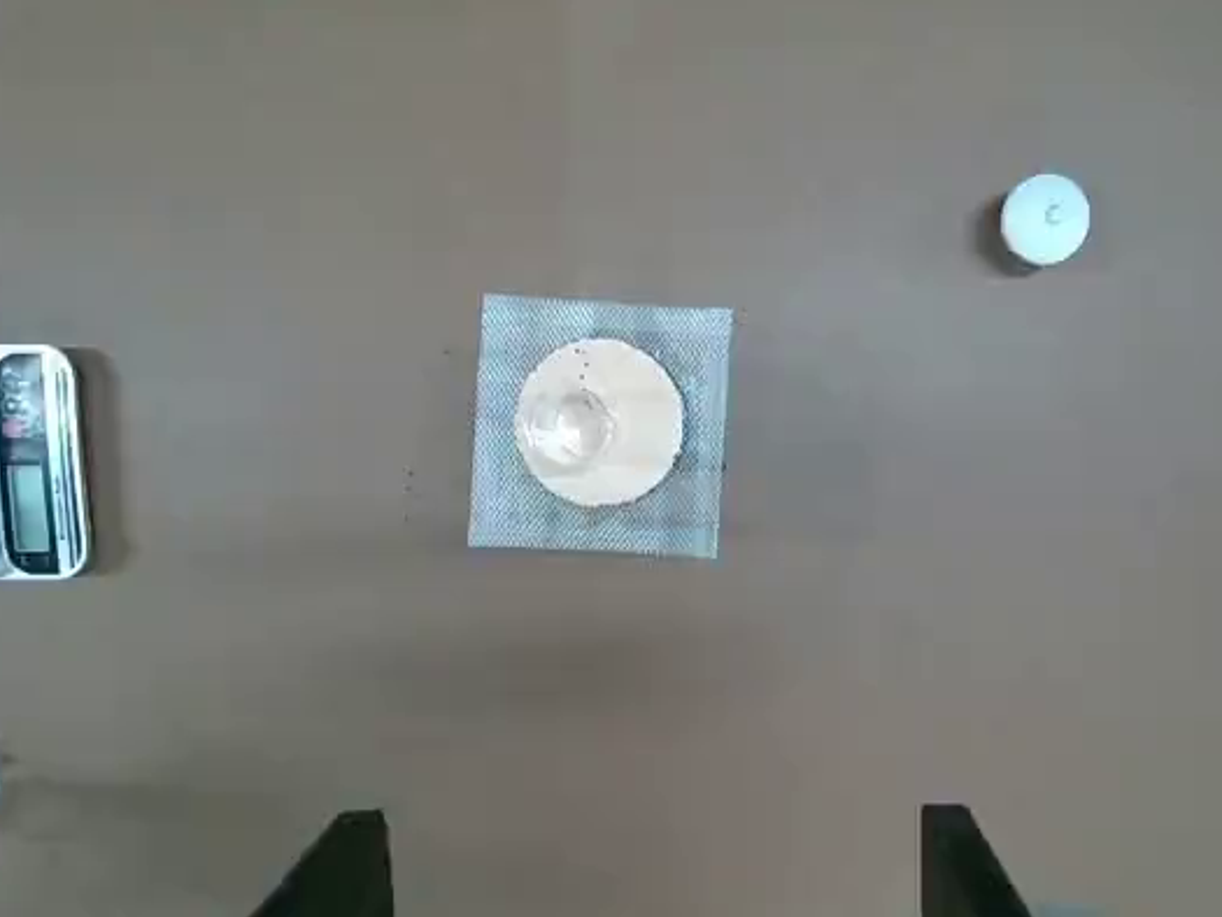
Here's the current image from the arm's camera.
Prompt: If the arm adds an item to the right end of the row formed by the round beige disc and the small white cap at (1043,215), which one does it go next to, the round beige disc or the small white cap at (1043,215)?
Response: the small white cap

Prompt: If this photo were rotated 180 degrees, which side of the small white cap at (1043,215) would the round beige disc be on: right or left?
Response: right

